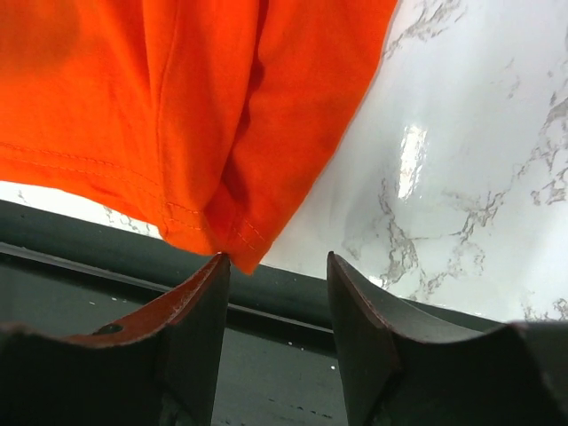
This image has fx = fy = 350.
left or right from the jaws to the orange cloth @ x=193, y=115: left
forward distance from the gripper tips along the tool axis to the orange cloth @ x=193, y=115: 0.028 meters
